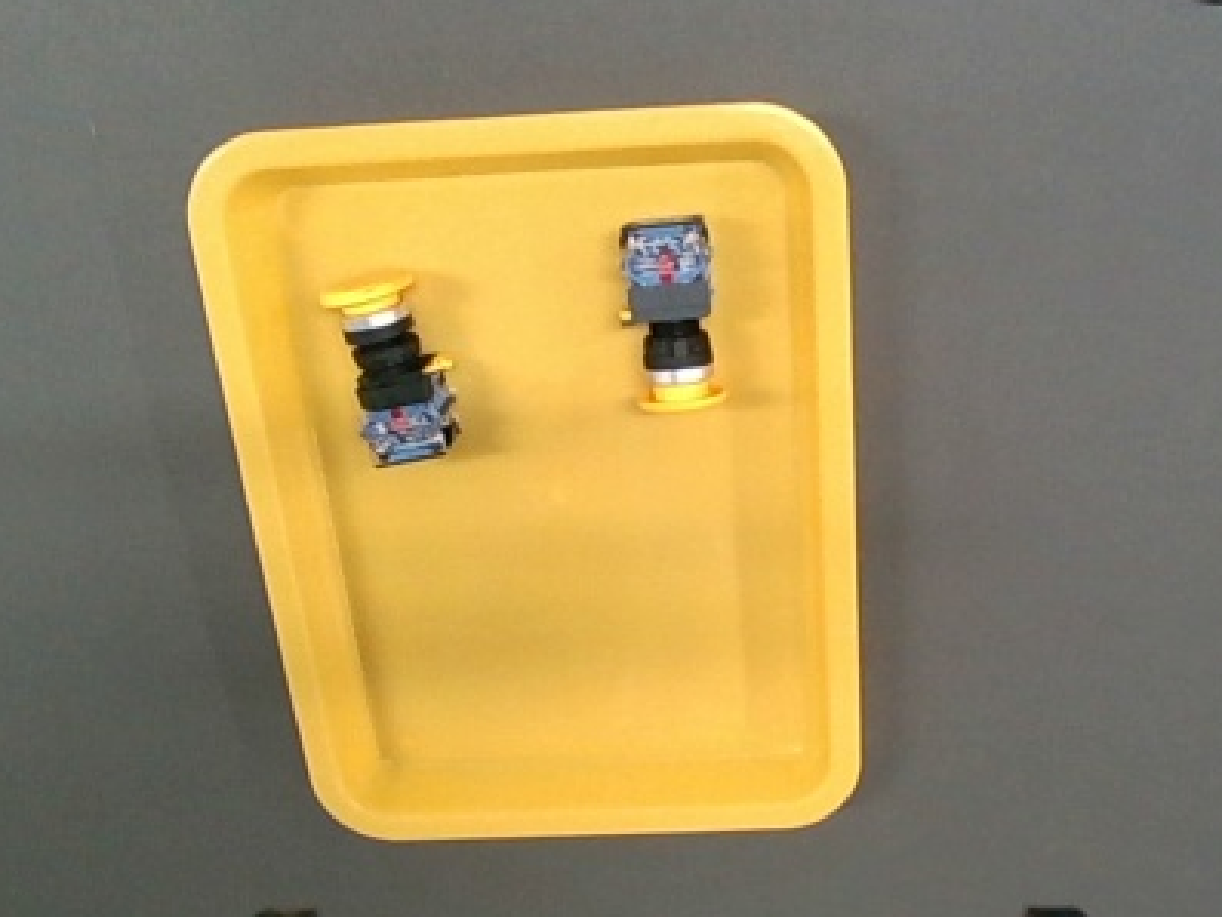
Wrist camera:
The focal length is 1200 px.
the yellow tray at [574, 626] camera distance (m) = 0.574
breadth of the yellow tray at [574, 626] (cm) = 26.6
